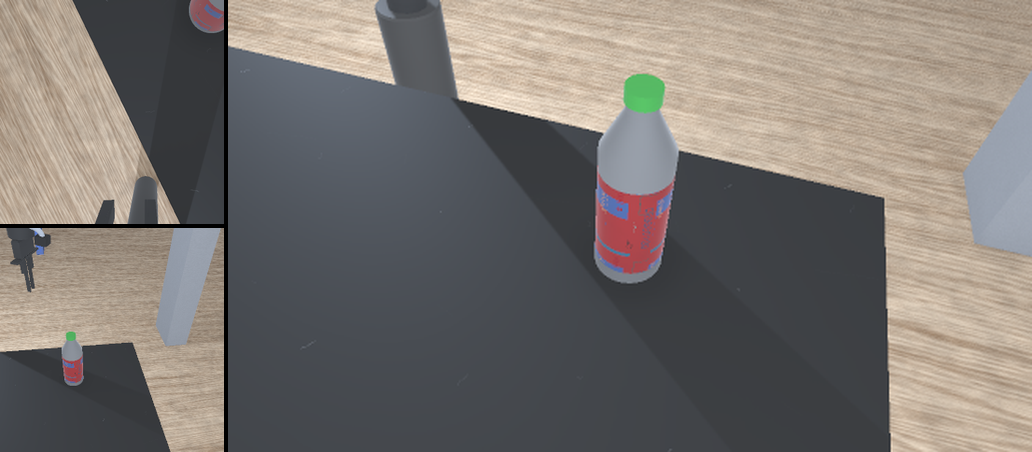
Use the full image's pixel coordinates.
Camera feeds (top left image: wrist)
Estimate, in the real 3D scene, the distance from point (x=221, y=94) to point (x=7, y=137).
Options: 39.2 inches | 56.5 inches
39.2 inches
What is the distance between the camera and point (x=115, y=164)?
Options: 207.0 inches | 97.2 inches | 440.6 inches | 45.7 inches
45.7 inches
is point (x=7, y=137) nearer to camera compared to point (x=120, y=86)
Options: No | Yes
No
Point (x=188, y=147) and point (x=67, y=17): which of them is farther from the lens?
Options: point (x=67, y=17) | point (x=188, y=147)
point (x=67, y=17)
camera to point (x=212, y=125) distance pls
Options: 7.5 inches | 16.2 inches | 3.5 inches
16.2 inches
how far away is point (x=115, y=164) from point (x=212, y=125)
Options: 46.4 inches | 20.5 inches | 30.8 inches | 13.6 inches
30.8 inches
